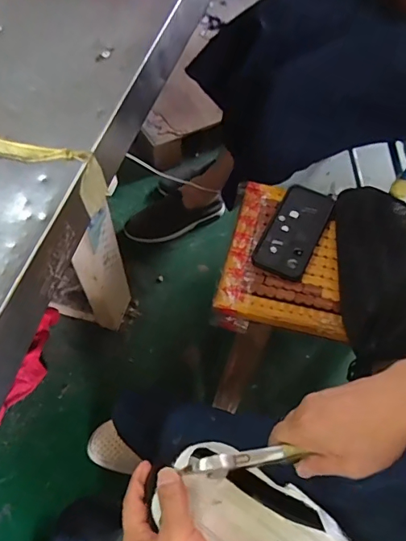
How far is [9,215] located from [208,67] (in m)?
0.707

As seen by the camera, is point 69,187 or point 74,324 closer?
point 69,187

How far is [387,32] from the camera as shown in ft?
2.759

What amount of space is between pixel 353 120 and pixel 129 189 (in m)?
0.690

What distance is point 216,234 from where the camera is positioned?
1302mm

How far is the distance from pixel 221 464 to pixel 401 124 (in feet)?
2.355

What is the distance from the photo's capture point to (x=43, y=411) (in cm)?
100.9

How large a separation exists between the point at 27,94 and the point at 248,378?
24.58 inches

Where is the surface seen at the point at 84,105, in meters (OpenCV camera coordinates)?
(-0.120, -0.162, 0.491)

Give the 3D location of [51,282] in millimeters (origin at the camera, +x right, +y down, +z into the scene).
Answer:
(-136, 15, 415)

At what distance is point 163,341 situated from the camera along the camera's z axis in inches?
44.39

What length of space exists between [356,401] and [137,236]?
983 mm

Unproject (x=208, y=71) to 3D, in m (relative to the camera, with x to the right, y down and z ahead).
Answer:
(0.013, -0.403, 1.004)

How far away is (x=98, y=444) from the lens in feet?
3.036

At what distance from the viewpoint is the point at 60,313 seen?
3.584ft

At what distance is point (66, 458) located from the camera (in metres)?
0.966

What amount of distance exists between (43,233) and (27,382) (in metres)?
0.739

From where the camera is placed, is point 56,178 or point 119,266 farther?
point 119,266

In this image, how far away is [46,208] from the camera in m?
0.417

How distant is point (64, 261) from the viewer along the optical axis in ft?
1.408
